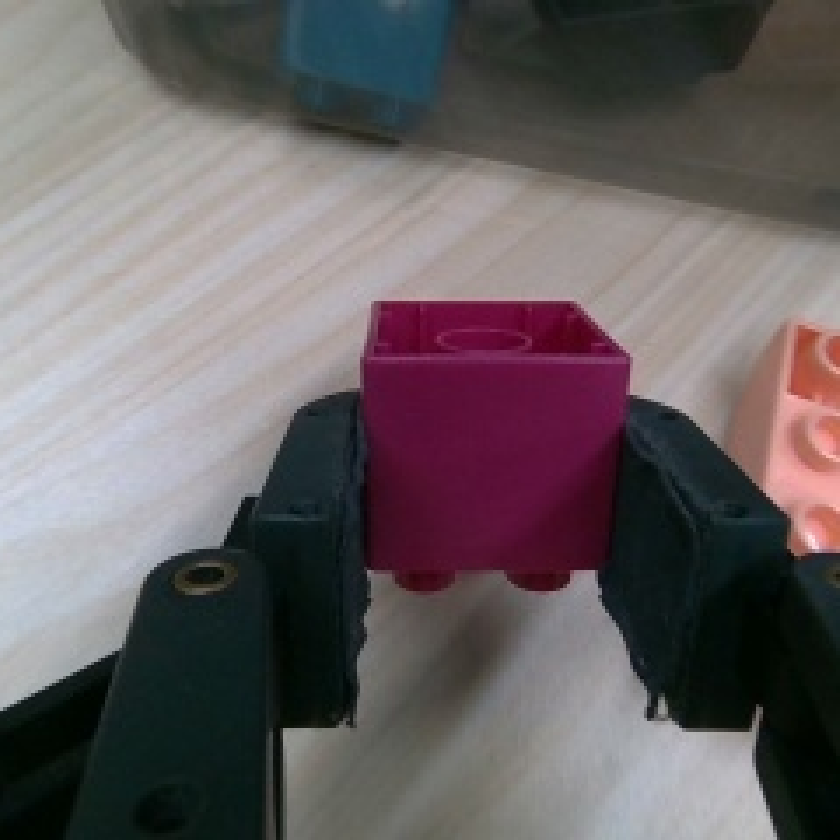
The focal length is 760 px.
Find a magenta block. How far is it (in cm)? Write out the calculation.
Position in the image: (495, 376)
Endpoints: (369, 446), (617, 446)
Span in the image = 617 − 369 = 248 px
Physical span ≈ 2.9 cm
Distance = focal length × physical span ÷ span in the image = 760 × 2.9 ÷ 248 = 8.9 cm
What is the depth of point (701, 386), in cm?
14.8
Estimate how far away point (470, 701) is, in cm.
12.0
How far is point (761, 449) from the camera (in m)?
0.12
